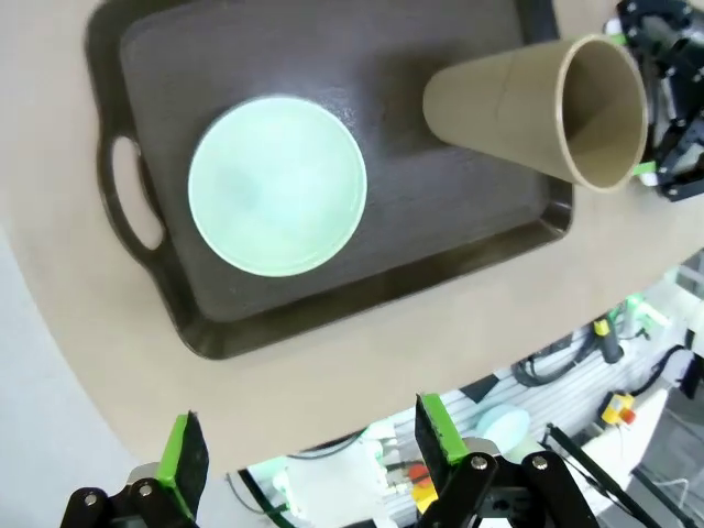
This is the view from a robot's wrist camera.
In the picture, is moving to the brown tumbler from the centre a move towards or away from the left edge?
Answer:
Away from
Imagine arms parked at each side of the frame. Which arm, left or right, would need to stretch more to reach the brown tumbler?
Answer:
Left
